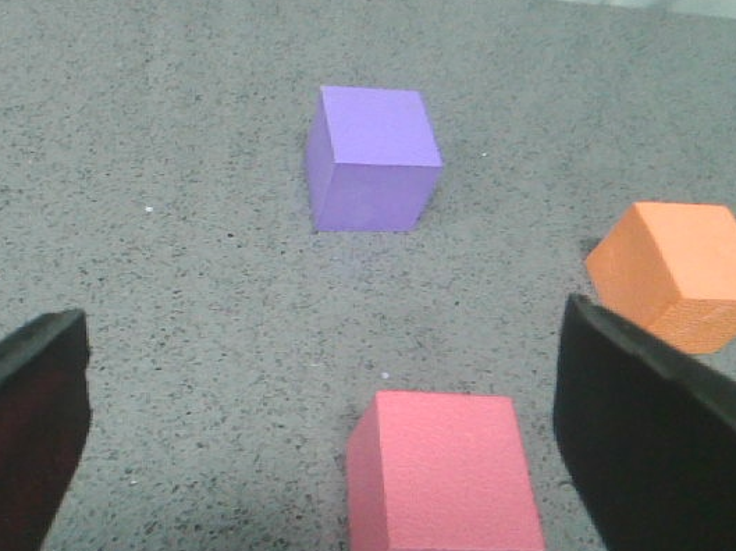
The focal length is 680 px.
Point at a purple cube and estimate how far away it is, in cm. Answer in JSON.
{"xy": [373, 163], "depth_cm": 36.1}
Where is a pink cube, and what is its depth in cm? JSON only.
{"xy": [438, 479], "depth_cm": 25.9}
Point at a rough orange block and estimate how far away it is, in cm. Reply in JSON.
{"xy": [676, 267], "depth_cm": 35.0}
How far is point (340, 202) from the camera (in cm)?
38.3
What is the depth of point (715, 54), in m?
0.607
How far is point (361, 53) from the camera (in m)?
0.519
